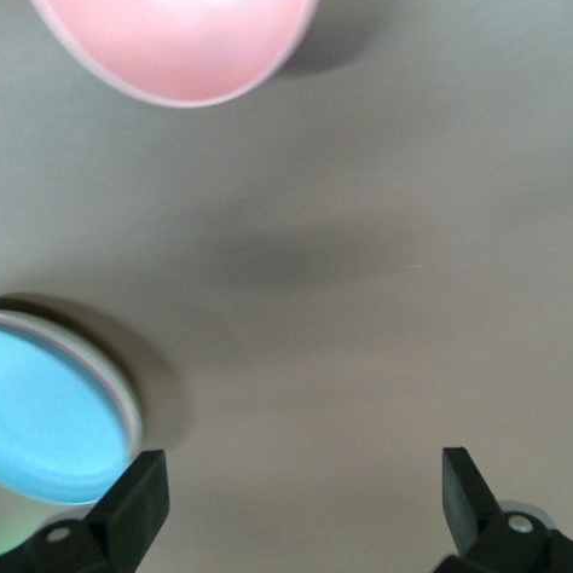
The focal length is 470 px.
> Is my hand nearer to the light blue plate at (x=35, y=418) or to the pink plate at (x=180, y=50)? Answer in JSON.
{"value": "pink plate"}
